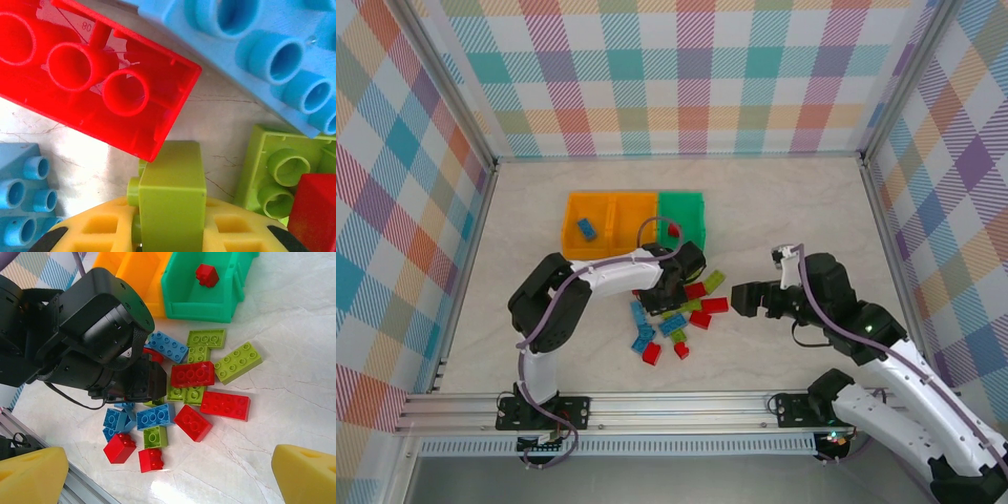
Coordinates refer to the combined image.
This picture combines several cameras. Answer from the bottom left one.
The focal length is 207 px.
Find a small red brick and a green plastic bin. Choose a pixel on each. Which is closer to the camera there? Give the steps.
Small red brick: pixel (207, 274), depth ≈ 35.5 cm
Green plastic bin: pixel (210, 304), depth ≈ 31.8 cm
Comparison: 31.8 < 35.5
Answer: green plastic bin
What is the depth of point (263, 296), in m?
0.325
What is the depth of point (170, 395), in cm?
34.6
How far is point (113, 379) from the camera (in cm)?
24.4
